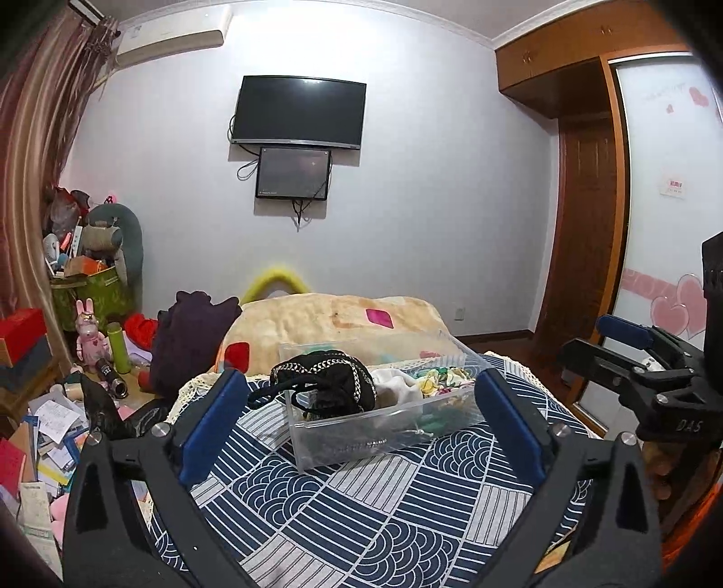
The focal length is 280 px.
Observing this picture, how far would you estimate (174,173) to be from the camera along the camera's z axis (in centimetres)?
123.8

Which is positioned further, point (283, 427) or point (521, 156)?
point (521, 156)

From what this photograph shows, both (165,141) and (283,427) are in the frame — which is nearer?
(283,427)

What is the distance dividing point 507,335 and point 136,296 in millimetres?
2867

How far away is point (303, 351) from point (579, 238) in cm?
228.9

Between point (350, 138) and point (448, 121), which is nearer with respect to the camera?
point (350, 138)

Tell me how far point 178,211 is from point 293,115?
85.6 cm

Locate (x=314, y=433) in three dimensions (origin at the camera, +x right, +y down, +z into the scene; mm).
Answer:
(-43, 127, 226)

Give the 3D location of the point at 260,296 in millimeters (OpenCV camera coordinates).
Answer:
(-600, 24, 1560)

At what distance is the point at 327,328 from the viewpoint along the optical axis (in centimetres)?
78.1

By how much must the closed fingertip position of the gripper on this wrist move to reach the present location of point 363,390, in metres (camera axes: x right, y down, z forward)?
(0.002, 0.060, 0.126)

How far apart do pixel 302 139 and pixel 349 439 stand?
1.487 m

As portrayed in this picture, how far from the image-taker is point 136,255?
47.09 inches

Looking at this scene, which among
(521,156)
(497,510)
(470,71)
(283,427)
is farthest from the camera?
(521,156)

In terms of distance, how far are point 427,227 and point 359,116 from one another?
817 millimetres

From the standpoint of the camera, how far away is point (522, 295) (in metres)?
2.127

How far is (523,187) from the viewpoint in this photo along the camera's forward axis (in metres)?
1.831

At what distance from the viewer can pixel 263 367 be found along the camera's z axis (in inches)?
25.15

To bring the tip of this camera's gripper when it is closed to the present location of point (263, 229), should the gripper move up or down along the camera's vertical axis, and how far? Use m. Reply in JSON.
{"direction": "up", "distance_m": 0.394}

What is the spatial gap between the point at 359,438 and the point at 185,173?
65.21 inches

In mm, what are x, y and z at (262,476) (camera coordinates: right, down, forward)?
(-103, 189, 227)

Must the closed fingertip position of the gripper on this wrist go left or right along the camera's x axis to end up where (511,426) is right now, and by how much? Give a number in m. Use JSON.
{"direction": "right", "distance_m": 0.053}

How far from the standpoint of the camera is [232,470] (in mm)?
228

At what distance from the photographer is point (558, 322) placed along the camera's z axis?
1.897 m

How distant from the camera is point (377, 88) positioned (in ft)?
4.535

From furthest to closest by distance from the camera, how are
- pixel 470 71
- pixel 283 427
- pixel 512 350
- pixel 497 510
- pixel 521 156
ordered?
pixel 512 350 > pixel 521 156 > pixel 470 71 > pixel 283 427 > pixel 497 510

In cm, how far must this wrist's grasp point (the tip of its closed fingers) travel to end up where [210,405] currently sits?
7.2
